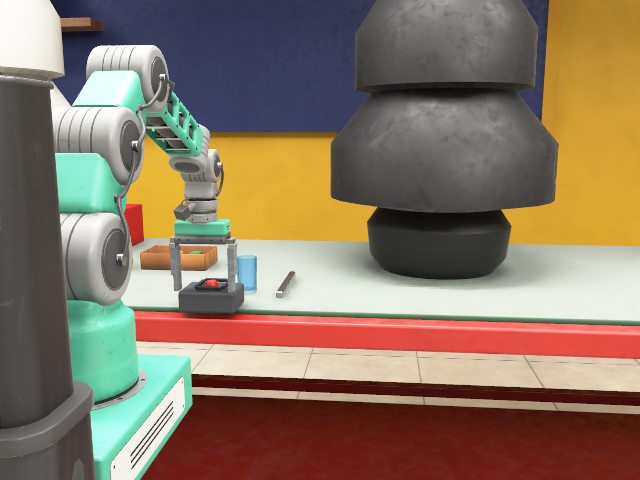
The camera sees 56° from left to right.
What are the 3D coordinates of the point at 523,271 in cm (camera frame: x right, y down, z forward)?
(58.9, 9.1, 173.0)

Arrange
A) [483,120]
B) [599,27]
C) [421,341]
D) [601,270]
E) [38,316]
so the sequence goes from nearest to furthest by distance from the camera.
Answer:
[38,316] < [421,341] < [483,120] < [601,270] < [599,27]

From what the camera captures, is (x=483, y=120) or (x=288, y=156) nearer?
(x=483, y=120)

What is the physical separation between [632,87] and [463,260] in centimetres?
253.5

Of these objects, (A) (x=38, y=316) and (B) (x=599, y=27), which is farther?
(B) (x=599, y=27)

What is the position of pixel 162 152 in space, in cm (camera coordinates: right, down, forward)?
(-100.7, -55.9, 382.0)

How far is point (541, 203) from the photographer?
1.54 metres

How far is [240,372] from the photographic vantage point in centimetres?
315.5

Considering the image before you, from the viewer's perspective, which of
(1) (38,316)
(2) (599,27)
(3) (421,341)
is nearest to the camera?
(1) (38,316)

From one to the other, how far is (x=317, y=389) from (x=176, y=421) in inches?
58.09

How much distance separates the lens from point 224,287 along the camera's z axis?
1.34 m

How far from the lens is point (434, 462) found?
6.075 feet

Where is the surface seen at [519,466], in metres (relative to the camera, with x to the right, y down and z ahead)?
(0.611, 0.693, 1.829)

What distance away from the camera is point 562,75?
3.49m

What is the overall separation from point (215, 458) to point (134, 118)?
1.37 metres

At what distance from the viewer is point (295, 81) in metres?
3.59

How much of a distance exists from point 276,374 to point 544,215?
1883 millimetres

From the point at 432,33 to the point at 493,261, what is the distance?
24.60 inches

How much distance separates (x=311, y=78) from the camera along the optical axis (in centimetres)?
357.4

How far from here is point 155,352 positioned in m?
3.44

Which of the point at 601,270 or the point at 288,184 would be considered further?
the point at 288,184

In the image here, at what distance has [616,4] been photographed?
339.7 centimetres

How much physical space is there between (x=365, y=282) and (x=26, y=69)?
1.22m
